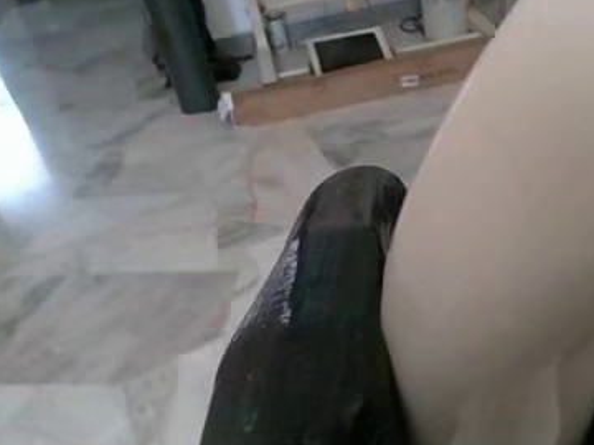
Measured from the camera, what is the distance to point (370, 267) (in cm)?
6.6

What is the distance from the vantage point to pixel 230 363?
6.6 cm

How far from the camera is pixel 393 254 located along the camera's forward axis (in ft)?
0.199

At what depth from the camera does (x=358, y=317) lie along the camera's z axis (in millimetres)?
61

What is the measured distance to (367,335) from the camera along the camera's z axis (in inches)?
2.34

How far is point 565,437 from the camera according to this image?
0.063 metres

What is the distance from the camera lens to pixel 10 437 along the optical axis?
1.142 metres

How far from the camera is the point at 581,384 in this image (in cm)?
5.8

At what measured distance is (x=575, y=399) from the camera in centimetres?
5.9
